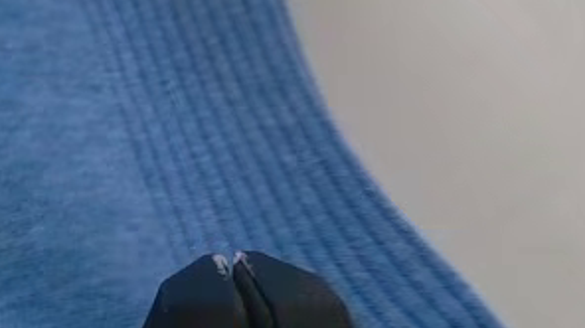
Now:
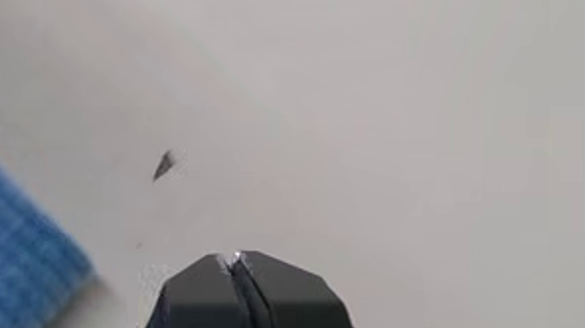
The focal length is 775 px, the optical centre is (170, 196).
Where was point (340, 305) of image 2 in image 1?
on the gripper
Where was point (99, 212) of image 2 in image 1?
out of view
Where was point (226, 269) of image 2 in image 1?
on the gripper
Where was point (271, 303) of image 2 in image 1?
on the gripper
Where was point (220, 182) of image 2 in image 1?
out of view
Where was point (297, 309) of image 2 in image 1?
on the gripper
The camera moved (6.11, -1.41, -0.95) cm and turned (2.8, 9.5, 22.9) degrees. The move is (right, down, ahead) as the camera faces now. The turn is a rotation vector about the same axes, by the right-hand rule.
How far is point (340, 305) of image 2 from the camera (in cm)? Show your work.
In image 1: it moves with the camera, so can't triangulate
Depth by eye ~ 7.8 cm
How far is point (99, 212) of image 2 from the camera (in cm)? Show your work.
In image 1: out of view, so can't triangulate
Depth by eye ~ 14.8 cm
